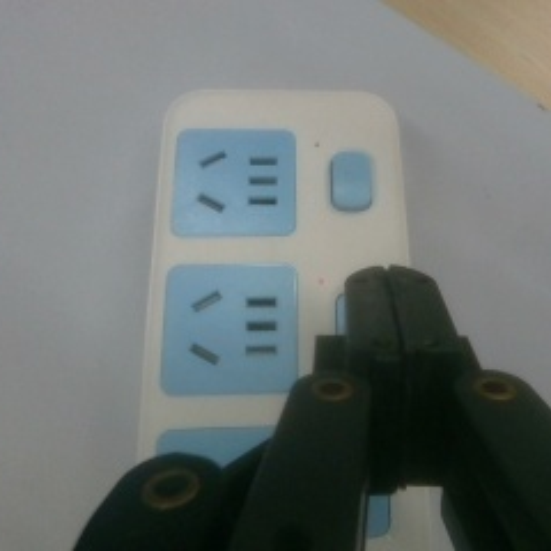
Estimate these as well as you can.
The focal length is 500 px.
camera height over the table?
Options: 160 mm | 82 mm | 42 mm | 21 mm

160 mm

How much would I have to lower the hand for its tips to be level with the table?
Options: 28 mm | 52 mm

52 mm

